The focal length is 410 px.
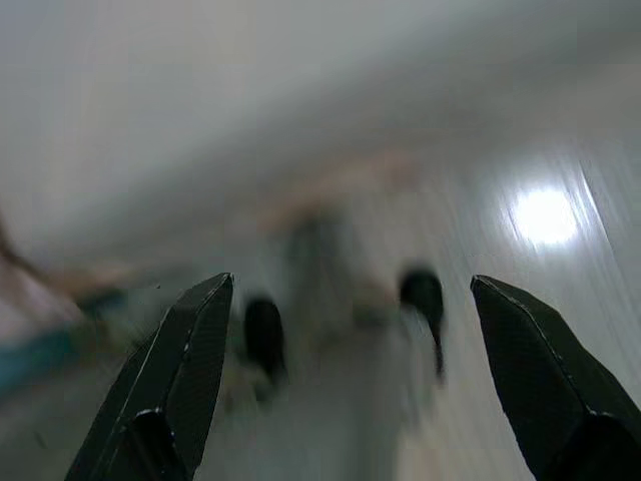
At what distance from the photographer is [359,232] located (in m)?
0.644

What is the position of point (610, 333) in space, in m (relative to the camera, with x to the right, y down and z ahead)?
(0.405, 0.139, 0.567)

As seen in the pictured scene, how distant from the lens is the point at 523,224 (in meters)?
0.593

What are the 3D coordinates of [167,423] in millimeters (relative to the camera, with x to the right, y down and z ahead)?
(-25, 31, 67)

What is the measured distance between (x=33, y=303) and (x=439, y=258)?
1.678ft

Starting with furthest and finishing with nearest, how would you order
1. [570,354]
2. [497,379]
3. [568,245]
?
[568,245]
[497,379]
[570,354]

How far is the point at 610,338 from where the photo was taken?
0.567m

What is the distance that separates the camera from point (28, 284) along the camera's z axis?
1.008ft

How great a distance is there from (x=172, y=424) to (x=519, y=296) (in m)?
0.079

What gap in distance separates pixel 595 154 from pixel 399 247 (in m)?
0.302

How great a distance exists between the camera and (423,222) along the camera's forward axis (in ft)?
2.034

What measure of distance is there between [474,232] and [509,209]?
0.194 ft

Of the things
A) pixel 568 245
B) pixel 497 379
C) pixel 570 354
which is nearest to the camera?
pixel 570 354

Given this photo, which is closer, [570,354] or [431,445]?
[570,354]

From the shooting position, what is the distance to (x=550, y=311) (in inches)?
3.47

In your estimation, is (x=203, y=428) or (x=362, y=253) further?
(x=362, y=253)

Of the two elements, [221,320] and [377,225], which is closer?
[221,320]

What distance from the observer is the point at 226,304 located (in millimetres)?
106

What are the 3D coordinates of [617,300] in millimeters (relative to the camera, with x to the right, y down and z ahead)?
(414, 93, 565)

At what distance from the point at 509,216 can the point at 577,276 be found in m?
0.124

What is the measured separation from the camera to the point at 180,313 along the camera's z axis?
0.281 feet

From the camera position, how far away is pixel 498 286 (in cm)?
10.6

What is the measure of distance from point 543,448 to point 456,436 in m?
0.615
